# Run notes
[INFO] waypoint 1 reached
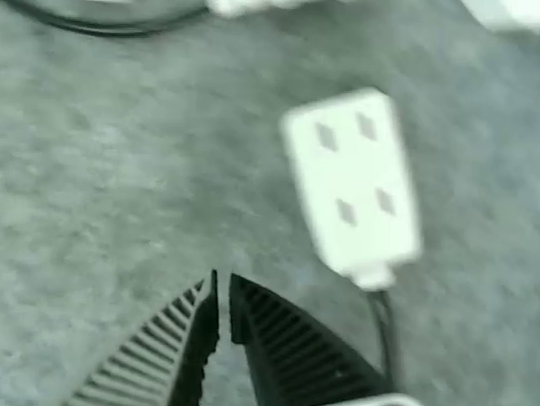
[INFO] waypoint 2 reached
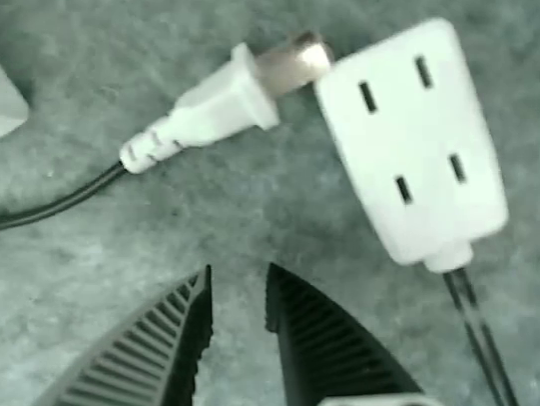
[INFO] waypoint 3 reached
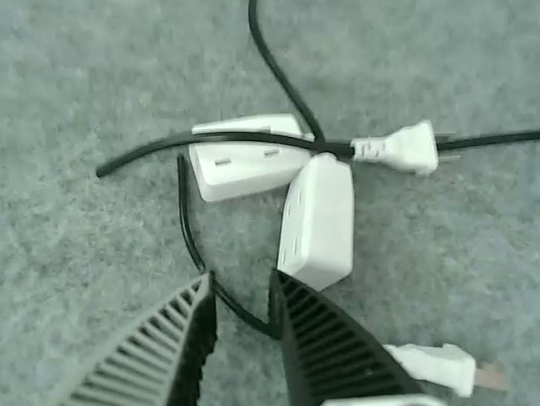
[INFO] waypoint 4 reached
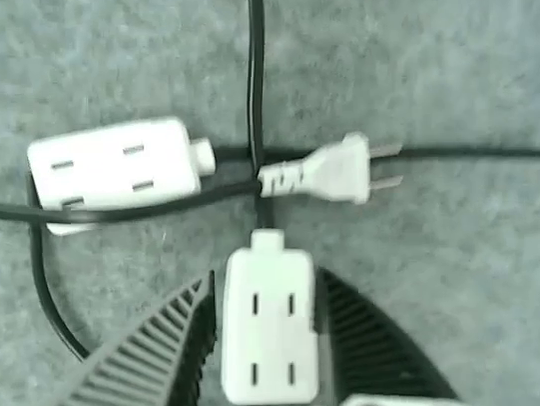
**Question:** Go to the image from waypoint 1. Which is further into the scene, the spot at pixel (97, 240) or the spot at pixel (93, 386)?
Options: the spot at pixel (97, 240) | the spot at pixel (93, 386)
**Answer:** the spot at pixel (97, 240)

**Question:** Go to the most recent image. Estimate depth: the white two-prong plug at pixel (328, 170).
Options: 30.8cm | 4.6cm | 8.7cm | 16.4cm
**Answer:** 16.4cm

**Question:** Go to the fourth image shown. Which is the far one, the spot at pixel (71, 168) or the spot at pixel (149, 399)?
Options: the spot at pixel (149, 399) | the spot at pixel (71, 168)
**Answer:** the spot at pixel (71, 168)

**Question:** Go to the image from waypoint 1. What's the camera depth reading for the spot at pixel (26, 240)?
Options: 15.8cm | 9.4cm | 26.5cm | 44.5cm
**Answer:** 15.8cm

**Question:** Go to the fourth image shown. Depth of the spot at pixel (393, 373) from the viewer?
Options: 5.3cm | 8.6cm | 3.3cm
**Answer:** 8.6cm

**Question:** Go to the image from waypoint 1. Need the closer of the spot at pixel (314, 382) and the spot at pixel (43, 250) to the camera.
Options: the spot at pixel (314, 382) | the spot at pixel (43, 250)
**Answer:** the spot at pixel (314, 382)

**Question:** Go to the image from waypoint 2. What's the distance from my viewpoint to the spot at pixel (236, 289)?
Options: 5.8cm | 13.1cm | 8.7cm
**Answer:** 13.1cm

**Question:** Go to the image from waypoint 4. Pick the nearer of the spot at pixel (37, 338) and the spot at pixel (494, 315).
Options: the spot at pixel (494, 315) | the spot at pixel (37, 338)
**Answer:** the spot at pixel (37, 338)

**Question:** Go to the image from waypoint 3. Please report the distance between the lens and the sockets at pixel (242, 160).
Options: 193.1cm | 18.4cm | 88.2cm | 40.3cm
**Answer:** 18.4cm

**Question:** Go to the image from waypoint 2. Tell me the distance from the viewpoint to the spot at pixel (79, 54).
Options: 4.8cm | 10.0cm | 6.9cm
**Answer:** 10.0cm

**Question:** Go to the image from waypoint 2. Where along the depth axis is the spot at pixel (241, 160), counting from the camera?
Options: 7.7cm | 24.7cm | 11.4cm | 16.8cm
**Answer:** 11.4cm

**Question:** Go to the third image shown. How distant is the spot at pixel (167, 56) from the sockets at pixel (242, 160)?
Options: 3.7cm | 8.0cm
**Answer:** 8.0cm

